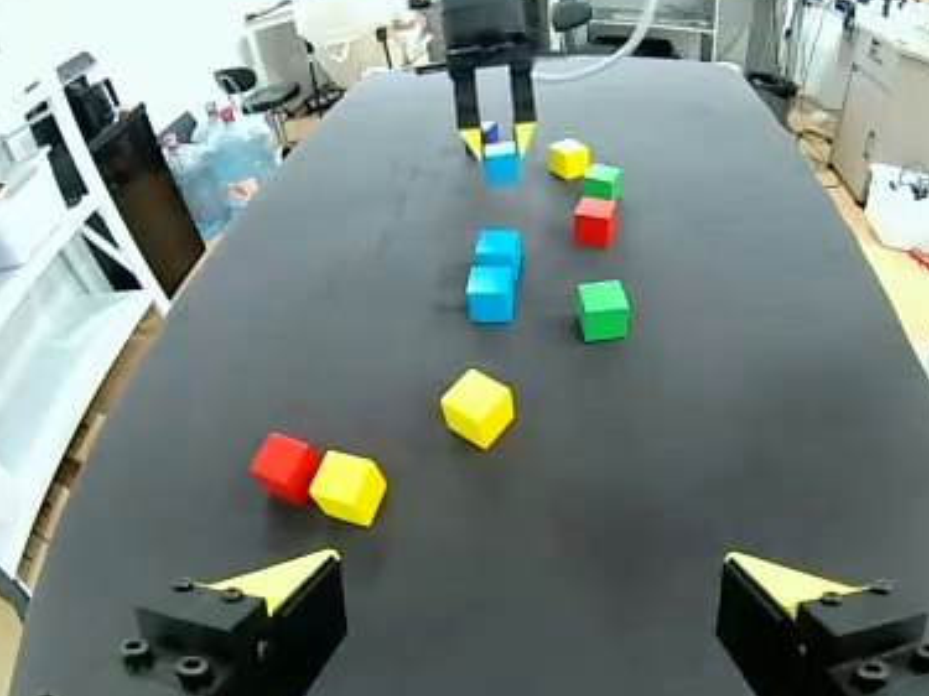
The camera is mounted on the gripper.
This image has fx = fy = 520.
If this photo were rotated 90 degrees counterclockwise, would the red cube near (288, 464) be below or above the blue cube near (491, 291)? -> below
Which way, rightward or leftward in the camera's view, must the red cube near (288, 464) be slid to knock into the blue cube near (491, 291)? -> rightward
